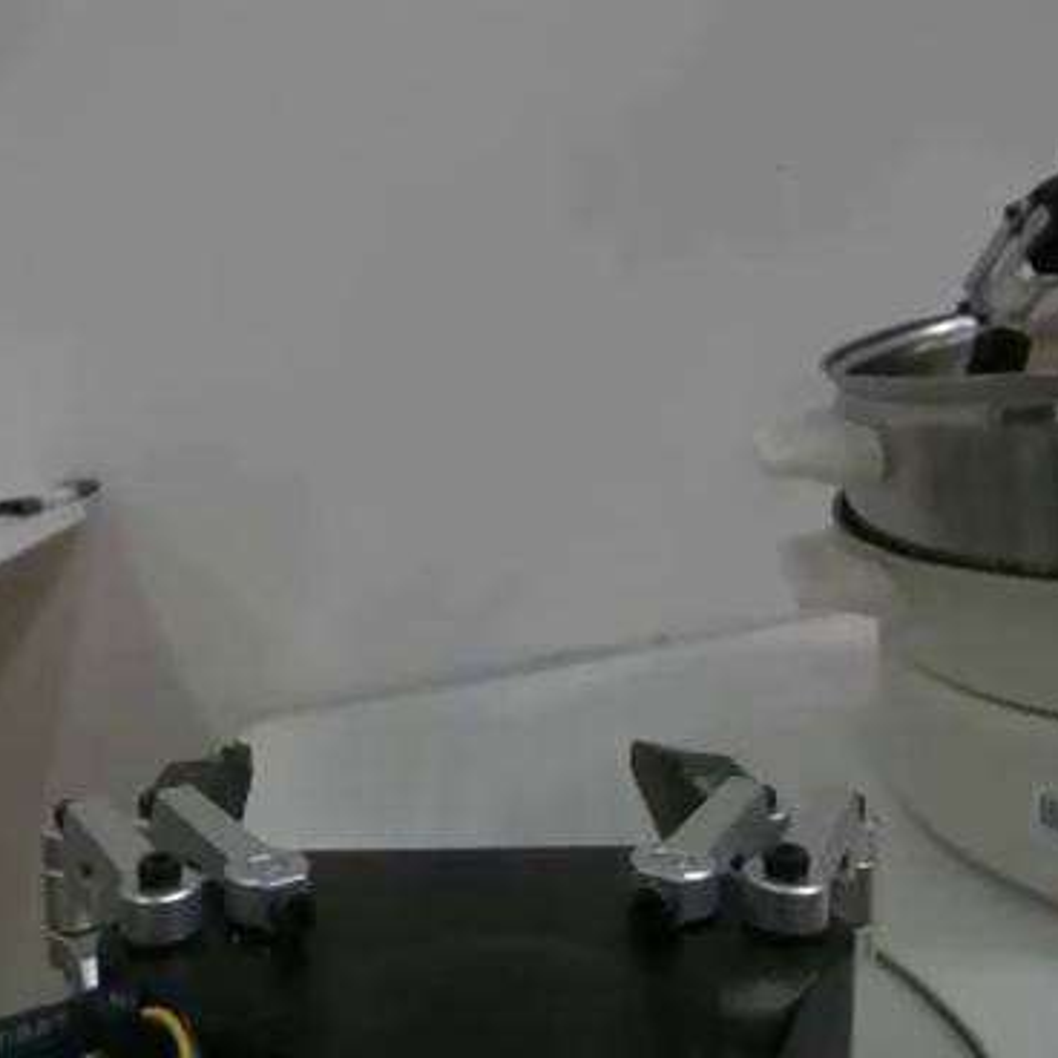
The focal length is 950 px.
<question>How much does the handle @ (x=823, y=449) measure along its longest side (m)? Number only.</question>
<answer>0.054</answer>
<question>Find the depth of the handle @ (x=823, y=449). Measure in m. Number only.</question>
<answer>0.402</answer>
